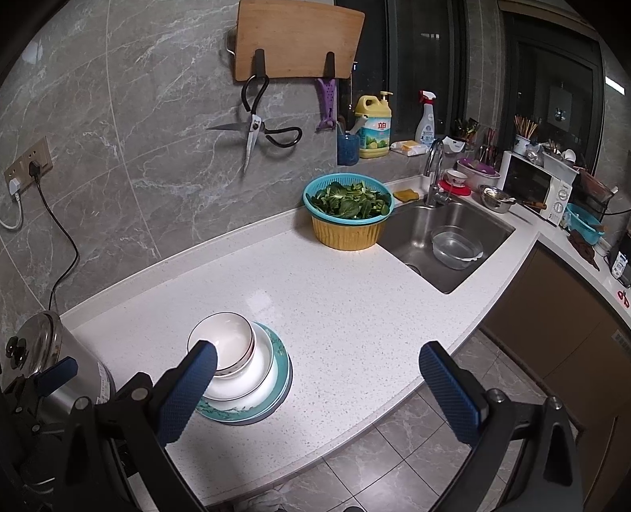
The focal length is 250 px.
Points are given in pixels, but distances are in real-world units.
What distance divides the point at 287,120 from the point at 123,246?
0.543m

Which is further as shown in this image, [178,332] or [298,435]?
[178,332]

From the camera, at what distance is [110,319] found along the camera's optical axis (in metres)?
0.489

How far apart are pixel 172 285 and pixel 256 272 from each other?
0.245 metres

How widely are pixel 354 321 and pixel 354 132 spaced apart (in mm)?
603

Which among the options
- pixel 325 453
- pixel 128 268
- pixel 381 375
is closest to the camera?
pixel 325 453

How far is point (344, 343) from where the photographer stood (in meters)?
0.466

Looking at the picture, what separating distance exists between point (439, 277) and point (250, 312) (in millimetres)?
525

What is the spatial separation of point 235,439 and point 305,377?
0.175m

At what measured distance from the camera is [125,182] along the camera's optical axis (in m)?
0.426

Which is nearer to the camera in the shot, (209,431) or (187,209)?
(209,431)

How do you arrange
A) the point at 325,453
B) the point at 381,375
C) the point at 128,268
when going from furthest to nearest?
the point at 128,268
the point at 381,375
the point at 325,453

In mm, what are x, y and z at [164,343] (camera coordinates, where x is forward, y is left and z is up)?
(455, 343, -192)

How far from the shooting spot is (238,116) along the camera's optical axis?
1.670 feet

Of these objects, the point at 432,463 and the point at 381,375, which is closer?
the point at 381,375

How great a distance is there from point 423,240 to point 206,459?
857 mm

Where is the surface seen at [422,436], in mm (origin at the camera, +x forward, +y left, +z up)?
(940, -563, -936)

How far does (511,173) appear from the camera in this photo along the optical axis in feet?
3.669

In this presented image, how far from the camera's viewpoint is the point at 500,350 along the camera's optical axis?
50.36 inches

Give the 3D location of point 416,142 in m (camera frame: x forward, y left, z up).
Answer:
(0.940, -0.440, 0.510)

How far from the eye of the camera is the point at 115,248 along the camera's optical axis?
48.3 cm

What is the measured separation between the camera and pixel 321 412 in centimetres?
36.1

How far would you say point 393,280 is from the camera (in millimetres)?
595
